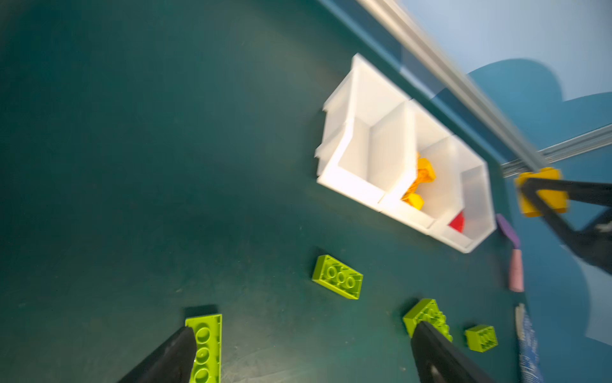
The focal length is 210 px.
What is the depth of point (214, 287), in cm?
22.1
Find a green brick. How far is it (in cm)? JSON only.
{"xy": [481, 337], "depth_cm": 39.6}
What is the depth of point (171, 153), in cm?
23.0
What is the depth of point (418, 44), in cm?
43.1
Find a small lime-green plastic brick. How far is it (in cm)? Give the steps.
Position in the image: (334, 275)
Edges: (332, 290), (345, 265)
Apparent size = sqrt((345 - 332)**2 + (290 - 265)**2) = 28 px
Real size ~ 3.7 cm
Depth = focal length * real size / apparent size = 210 * 3.7 / 28 = 27.8 cm
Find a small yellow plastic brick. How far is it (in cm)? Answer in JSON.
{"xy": [555, 198], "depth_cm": 21.0}
